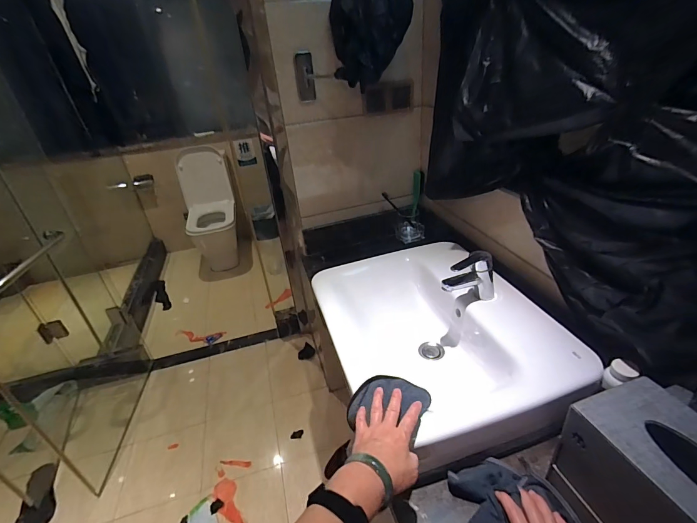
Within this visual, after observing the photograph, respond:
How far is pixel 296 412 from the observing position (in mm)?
1565

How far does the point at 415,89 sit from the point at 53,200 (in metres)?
1.476

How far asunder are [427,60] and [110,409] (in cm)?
197.9

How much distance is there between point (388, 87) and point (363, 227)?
455 millimetres

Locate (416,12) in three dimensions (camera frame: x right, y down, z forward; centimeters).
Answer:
(19.9, -73.2, 103.1)

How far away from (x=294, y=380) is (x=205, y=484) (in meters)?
0.547

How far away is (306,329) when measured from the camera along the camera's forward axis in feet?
6.509

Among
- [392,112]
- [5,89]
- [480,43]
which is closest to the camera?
[480,43]

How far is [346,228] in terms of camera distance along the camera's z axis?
1.247 meters

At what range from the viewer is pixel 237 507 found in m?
1.244

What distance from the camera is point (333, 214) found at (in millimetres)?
1221

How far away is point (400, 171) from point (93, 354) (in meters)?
1.828

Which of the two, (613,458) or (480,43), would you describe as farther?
(480,43)

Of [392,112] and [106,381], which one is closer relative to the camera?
[392,112]

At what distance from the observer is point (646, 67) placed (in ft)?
1.429

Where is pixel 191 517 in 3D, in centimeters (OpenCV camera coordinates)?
(-54.7, 88.8, 122.0)

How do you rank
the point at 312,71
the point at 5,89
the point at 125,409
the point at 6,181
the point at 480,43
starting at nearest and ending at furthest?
the point at 480,43, the point at 312,71, the point at 5,89, the point at 6,181, the point at 125,409

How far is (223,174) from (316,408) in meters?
1.913

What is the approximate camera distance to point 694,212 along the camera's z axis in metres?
0.434

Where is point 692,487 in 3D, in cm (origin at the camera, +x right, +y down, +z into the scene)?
(34.8, 22.8, 35.5)

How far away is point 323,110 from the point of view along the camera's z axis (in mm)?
1069

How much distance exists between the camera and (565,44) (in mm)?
536

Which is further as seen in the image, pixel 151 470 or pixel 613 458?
pixel 151 470
